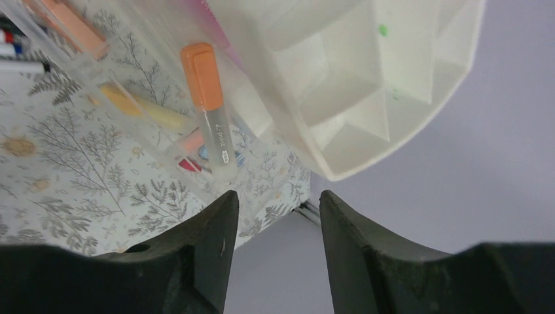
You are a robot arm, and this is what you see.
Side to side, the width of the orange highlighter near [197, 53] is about twenty-one millimetres.
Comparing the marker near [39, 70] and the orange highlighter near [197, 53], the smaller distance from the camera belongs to the orange highlighter.
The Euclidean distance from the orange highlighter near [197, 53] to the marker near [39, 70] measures one hundred seventy millimetres.
